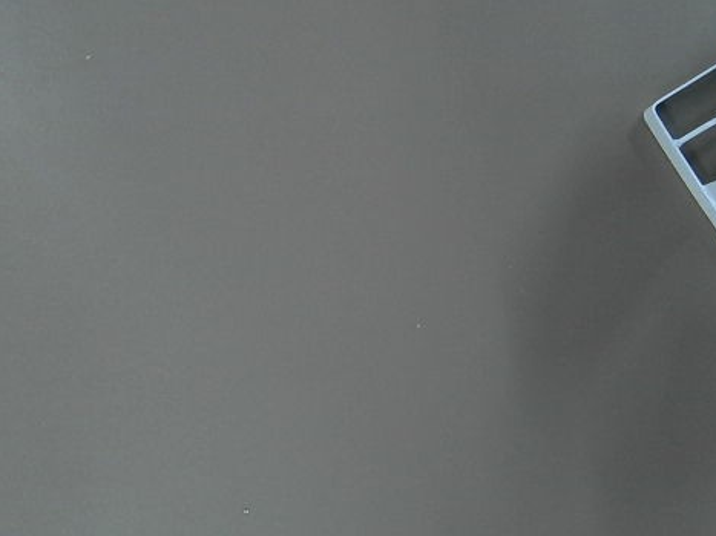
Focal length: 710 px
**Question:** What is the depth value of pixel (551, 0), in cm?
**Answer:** 43.8 cm

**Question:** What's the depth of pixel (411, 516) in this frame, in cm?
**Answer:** 41.9 cm

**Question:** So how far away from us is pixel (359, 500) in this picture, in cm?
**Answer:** 42.0 cm

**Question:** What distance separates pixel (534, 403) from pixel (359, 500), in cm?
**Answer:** 11.9 cm

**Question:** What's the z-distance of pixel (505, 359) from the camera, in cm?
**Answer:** 42.5 cm

